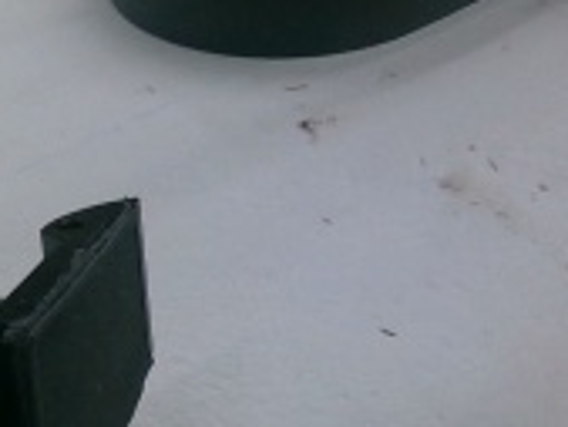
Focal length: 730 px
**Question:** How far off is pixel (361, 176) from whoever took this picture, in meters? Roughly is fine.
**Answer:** 0.22 meters.

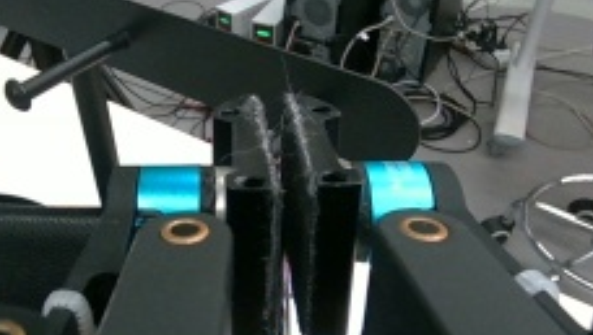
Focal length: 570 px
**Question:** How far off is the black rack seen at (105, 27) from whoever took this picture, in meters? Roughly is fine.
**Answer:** 0.16 meters.

